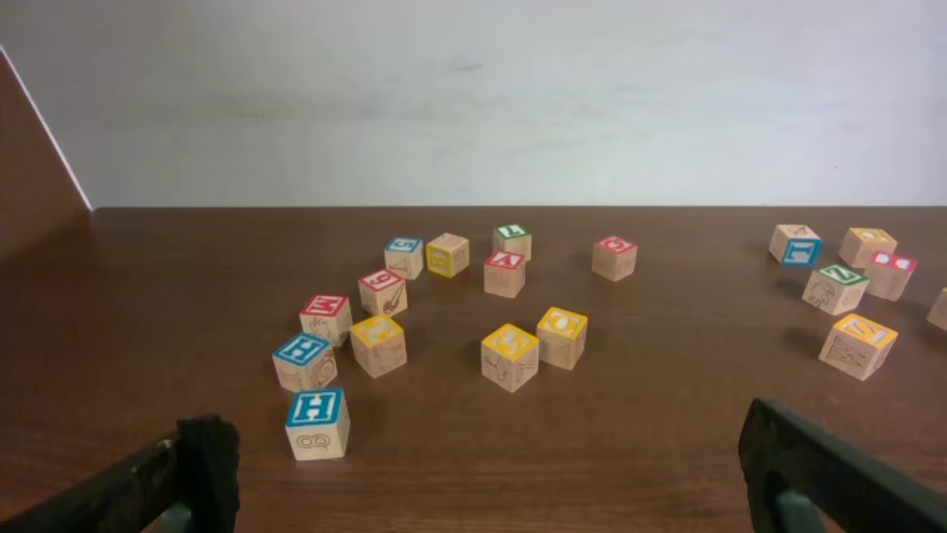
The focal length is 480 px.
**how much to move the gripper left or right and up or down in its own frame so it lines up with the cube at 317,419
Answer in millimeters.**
Left by 91 mm; down by 129 mm

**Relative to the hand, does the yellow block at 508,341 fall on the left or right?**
Right

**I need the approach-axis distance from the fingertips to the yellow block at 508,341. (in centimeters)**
Approx. 21.2 cm

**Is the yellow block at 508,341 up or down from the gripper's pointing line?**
Down

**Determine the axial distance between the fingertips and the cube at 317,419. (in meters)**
Approx. 0.139 m

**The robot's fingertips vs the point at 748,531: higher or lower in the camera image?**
Higher

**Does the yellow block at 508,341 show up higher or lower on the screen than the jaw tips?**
Higher

